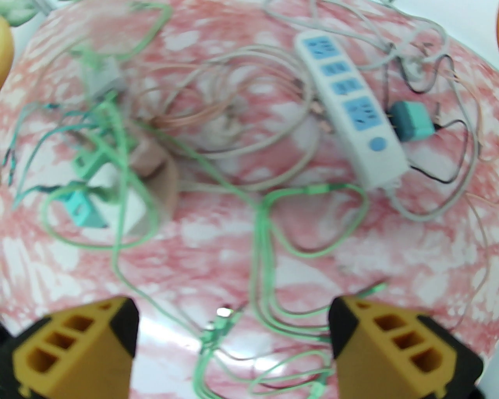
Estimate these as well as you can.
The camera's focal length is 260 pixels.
> If the white power strip slid into the socket, which way would the socket get knocked from the camera's view, left or right?
left
> Suppose I flip the picture like a mirror. Where does the white power strip land relative to the socket: left or right?
left
